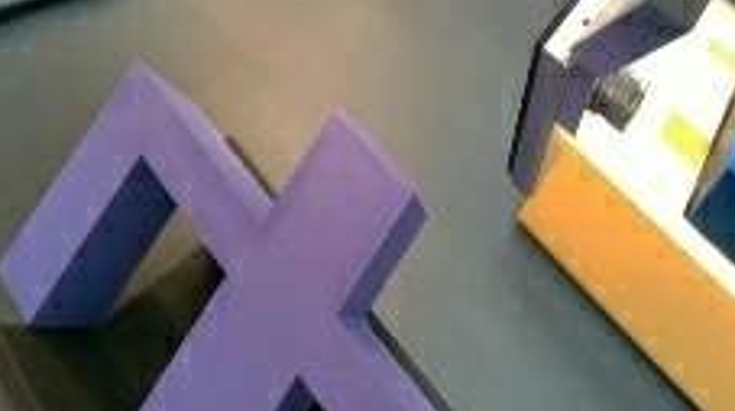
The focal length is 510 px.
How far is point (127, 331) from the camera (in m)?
0.185
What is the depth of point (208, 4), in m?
0.305
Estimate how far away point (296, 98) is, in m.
0.282
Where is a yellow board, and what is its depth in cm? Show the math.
Pixel: (701, 338)
Opposite edges: (652, 355), (721, 287)
Apparent size = sqrt((721 - 652)^2 + (355 - 287)^2) = 97 px
Real size ≈ 4.4 cm
Distance from the camera = focal length * real size / apparent size = 510 * 4.4 / 97 = 23.1 cm
